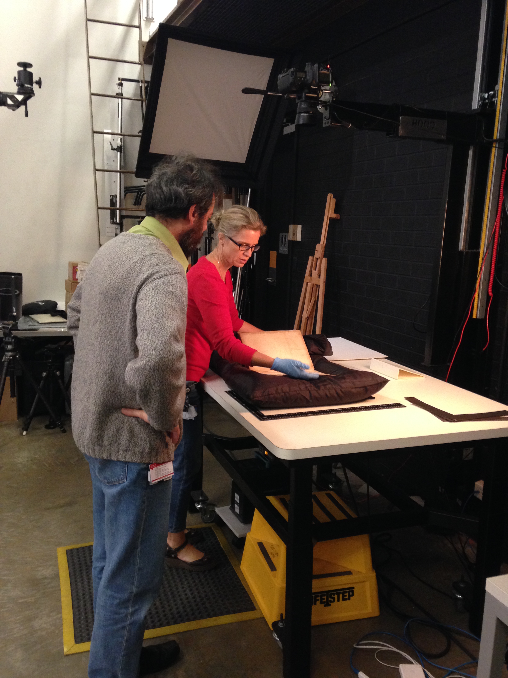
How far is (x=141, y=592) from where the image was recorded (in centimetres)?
156

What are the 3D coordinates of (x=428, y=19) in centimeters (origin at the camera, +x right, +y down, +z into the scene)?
(96, -175, 308)

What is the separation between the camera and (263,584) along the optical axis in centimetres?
226

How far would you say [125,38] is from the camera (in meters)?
5.05

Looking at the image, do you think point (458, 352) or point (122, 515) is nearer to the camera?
point (122, 515)

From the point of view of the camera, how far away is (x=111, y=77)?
507cm

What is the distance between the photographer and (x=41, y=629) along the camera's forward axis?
84.2 inches

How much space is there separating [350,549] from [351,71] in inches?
123

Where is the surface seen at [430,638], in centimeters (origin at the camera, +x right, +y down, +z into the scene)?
(67, 113, 213)

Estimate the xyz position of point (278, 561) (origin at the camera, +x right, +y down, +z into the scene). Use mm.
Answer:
(93, 854, 2158)

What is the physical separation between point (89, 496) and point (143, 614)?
1.79 meters

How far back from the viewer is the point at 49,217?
196 inches

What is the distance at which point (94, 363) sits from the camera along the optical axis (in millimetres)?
1465

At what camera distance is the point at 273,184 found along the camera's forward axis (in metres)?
5.29

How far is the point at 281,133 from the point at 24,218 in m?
2.37

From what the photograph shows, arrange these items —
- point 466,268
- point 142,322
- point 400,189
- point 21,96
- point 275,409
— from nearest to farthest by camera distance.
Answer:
point 142,322 → point 275,409 → point 466,268 → point 400,189 → point 21,96

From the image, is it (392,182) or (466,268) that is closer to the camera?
(466,268)

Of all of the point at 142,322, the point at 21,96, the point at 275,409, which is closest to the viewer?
the point at 142,322

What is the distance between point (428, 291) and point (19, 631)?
2.54 metres

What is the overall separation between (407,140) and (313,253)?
1.36 metres

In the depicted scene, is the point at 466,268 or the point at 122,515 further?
the point at 466,268

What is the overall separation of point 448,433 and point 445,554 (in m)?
1.21

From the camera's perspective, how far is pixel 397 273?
11.2 ft
